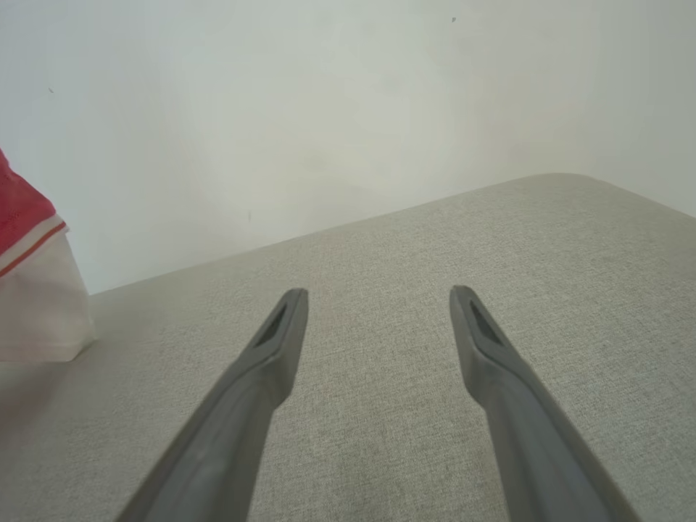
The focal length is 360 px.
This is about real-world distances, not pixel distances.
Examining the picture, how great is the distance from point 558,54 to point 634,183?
28.1cm

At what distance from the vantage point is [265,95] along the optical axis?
558 mm

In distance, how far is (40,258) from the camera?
29.2cm

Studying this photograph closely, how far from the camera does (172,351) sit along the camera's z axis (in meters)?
0.29

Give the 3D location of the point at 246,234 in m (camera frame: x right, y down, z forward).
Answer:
(-0.172, -0.045, 0.645)

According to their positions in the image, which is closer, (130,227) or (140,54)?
(140,54)

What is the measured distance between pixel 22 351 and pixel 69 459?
0.12 m

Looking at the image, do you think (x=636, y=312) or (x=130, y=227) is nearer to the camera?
(x=636, y=312)

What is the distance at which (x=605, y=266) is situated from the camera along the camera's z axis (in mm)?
248

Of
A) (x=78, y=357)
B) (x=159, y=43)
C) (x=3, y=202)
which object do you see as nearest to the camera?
(x=3, y=202)

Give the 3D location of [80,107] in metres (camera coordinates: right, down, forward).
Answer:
(-0.381, -0.218, 0.560)

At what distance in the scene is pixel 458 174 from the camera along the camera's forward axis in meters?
0.61

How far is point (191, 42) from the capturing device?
0.53m

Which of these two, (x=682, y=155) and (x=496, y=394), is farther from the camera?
(x=682, y=155)

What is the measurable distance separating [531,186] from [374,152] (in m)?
0.26

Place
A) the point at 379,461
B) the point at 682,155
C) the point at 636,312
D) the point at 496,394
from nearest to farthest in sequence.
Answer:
1. the point at 496,394
2. the point at 379,461
3. the point at 636,312
4. the point at 682,155

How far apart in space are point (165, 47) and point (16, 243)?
1.251ft

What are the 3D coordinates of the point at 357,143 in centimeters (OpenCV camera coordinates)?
(1.9, -18.7, 58.7)

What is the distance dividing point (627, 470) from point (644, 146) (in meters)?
0.68

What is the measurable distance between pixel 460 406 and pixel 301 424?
0.09 m

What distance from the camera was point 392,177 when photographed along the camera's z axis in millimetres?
609

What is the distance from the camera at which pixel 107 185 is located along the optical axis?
1.988 feet

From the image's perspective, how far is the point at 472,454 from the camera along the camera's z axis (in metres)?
0.16
